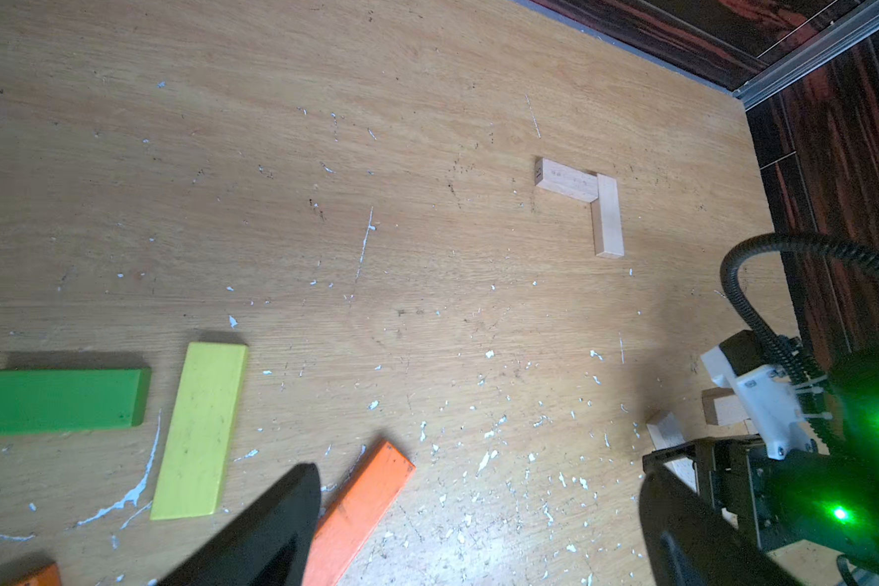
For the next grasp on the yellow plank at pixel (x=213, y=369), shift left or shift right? left
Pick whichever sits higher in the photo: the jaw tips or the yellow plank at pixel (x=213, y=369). the yellow plank at pixel (x=213, y=369)
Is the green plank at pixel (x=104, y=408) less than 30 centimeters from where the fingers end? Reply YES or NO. YES
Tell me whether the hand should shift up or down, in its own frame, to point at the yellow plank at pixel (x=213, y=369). down
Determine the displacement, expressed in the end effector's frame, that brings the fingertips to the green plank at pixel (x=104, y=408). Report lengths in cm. 19.7 centimeters to the left; 4.5 centimeters down; 7.1 centimeters forward
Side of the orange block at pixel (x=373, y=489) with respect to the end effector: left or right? left
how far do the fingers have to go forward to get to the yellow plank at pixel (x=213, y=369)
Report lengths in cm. about 9.8 centimeters
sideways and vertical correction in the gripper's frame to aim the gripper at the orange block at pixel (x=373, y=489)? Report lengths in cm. 6.7 centimeters to the left; 12.5 centimeters down
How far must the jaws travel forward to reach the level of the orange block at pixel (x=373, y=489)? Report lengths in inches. about 3.2 inches
